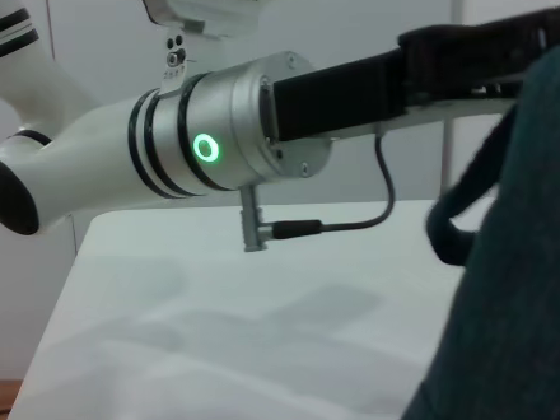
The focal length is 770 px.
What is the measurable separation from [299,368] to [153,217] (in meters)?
0.298

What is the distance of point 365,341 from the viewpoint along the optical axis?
491 millimetres

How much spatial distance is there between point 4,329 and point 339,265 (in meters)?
1.480

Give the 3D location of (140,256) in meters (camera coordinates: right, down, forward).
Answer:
(-0.113, 0.038, 0.617)

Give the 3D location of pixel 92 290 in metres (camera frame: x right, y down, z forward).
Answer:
(-0.136, 0.059, 0.553)

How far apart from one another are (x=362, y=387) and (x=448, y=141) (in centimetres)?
96.5

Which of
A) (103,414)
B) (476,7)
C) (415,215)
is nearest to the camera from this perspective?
(103,414)

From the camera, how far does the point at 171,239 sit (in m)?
0.657

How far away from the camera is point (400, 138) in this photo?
53.41 inches

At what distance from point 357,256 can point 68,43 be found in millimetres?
935

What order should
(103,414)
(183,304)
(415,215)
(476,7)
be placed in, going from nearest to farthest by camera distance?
(103,414), (183,304), (415,215), (476,7)

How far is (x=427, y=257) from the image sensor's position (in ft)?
2.084

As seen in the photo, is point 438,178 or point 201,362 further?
point 438,178

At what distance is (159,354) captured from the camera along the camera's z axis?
46.7cm

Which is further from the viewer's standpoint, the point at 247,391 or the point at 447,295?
the point at 447,295

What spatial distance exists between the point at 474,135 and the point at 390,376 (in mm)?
885

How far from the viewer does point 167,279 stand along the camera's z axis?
576mm

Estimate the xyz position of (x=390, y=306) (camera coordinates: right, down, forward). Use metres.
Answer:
(0.077, 0.067, 0.544)

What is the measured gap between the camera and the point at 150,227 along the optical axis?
0.685 meters

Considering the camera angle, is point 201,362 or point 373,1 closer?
point 201,362

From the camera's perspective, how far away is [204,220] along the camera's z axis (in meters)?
0.707

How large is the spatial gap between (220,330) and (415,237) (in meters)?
0.246

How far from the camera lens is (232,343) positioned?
0.482 meters
